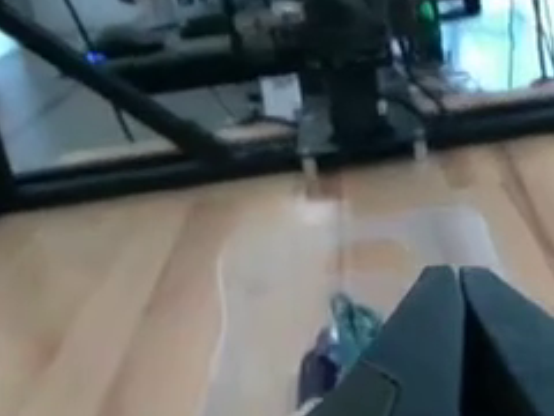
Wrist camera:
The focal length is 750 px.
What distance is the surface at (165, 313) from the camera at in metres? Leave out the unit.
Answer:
0.531
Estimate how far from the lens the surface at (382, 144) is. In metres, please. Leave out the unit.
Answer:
0.719
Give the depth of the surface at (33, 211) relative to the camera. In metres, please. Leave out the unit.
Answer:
0.785
